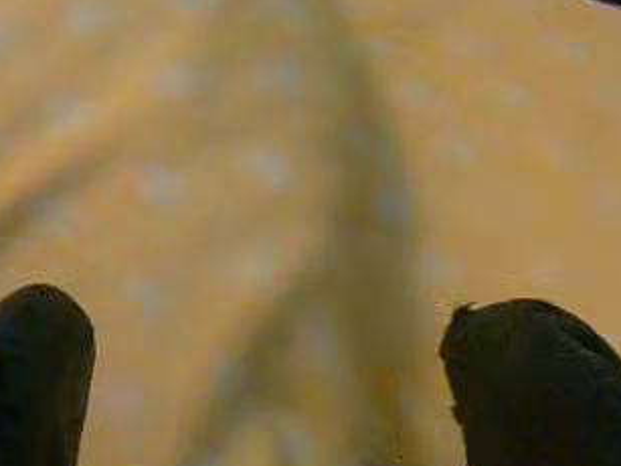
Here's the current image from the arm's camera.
Input: how about the spot at pixel (326,122), is it farther than 20 inches from the camera
Output: No.
Input: how about the spot at pixel (419,82), is it farther than 20 inches from the camera
Output: No.
Input: how about the spot at pixel (41,244), is it farther than 19 inches from the camera
Output: No.
